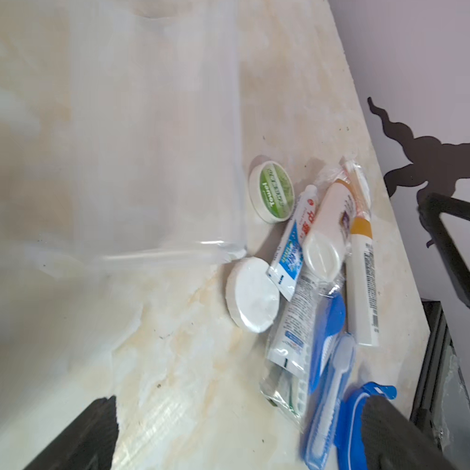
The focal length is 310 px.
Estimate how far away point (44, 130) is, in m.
0.137
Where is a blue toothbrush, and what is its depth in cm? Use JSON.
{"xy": [329, 396], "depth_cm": 25.0}
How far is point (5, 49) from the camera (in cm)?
13.1
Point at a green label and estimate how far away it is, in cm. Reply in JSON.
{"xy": [271, 192], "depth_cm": 25.1}
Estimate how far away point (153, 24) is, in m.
0.193
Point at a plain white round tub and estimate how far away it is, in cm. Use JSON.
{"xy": [252, 294], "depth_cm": 20.6}
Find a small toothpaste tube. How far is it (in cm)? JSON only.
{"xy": [291, 252], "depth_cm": 23.6}
